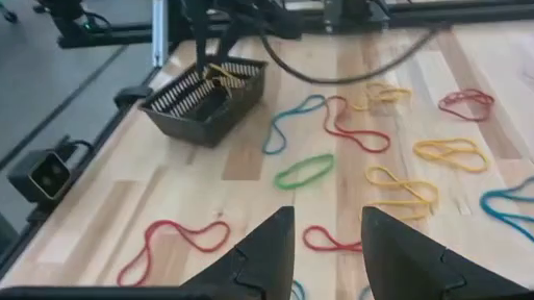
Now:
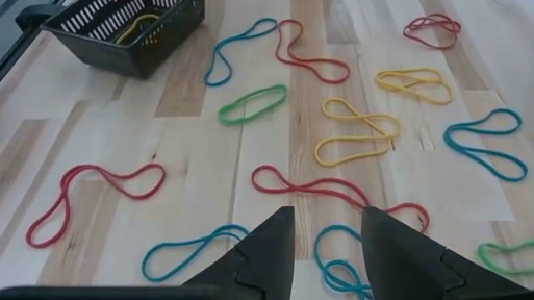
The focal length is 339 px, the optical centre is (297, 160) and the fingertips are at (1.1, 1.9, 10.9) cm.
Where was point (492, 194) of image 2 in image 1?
[531, 259]
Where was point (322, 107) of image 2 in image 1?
[365, 174]
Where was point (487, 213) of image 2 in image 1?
[526, 277]
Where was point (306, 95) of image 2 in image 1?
[351, 163]
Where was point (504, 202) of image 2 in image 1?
out of view
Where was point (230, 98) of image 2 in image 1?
[285, 165]
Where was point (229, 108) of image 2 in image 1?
[284, 174]
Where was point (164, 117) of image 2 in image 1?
[229, 180]
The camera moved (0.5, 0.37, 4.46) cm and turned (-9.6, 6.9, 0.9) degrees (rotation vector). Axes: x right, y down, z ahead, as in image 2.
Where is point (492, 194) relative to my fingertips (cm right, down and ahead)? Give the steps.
Match in image 1: (531, 259)
Lens distortion: small
Without the rotation = (531, 259) rotated by (9.6, -6.9, -0.9) degrees = (470, 192)
Disparity in x = 470 - 492 = -22 px
Pixels from centre = 470 - 297 = 173 px
Depth = (focal length × move right - pixels from centre × move ahead) / disparity = (339 × 0.5 - 173 × 4.46) / (-22) = (169.5 - 771.58) / (-22) = -602.08 / (-22) = 27.4 cm
Right of the camera = (x - centre x) × depth / focal length = (492 - 297) × 27.4 / 339 = 15.8 cm
Down from the camera = (y - centre y) × depth / focal length = (194 - 160) × 27.4 / 339 = 2.7 cm
Offset = (right, down, depth) - fingertips = (15.8, 2.7, 27.4) - (1.1, 1.9, 10.9) = (14.7, 0.8, 16.5) cm
Between the fingers? no
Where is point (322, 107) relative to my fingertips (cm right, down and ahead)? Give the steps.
Match in image 1: (365, 174)
Lens distortion: small
Without the rotation = (365, 174) rotated by (9.6, -6.9, -0.9) degrees = (323, 116)
Disparity in y = 116 - 107 = 9 px, too small to triangulate
Depth ≈ 33.2 cm
Right of the camera = (x - centre x) × depth / focal length = (322 - 297) × 33.2 / 339 = 2.4 cm
Down from the camera = (y - centre y) × depth / focal length = (107 - 160) × 33.2 / 339 = -5.2 cm
Offset = (right, down, depth) - fingertips = (2.4, -5.2, 33.2) - (1.1, 1.9, 10.9) = (1.3, -7.1, 22.3) cm
Between the fingers? no
